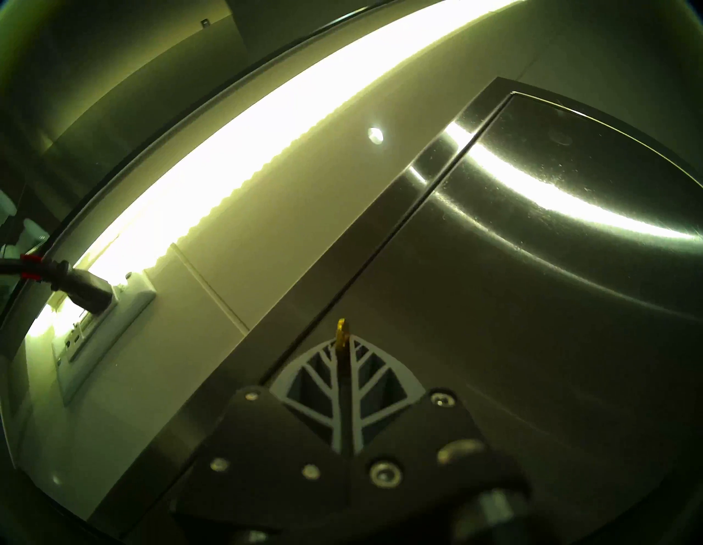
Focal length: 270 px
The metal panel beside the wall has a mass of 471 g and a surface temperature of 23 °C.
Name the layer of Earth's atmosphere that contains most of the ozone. The stratosphere
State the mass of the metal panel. 471 g
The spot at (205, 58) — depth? Approx. 652 millimeters.
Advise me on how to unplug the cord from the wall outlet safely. Grip the plug, not the cord, with dry hands.
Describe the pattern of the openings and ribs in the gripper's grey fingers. Slanted ribs branch out from the middle like the veins of a leaf, with open gaps between them.
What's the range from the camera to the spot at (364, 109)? Approx. 242 millimeters.
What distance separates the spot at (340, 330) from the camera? Approx. 124 millimeters.
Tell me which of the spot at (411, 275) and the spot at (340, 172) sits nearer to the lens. The spot at (411, 275).
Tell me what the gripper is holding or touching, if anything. It appears to be holding a small, thin gold-coloured object between its fingertips.
